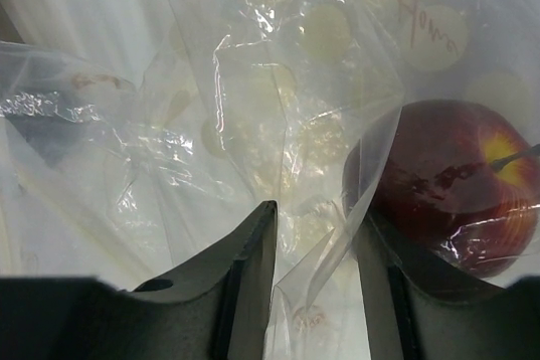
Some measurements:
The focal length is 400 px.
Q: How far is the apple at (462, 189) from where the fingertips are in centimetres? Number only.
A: 5.8
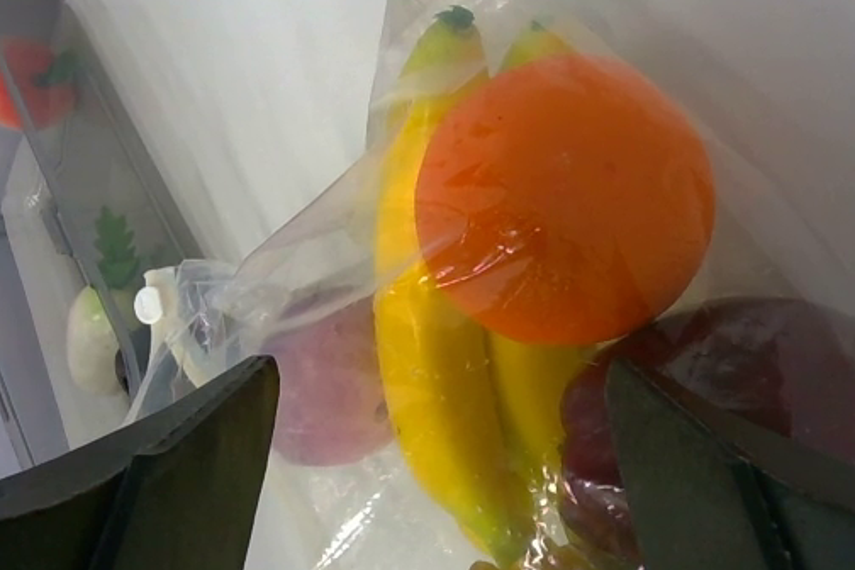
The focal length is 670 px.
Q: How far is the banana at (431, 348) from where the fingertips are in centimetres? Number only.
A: 1.9
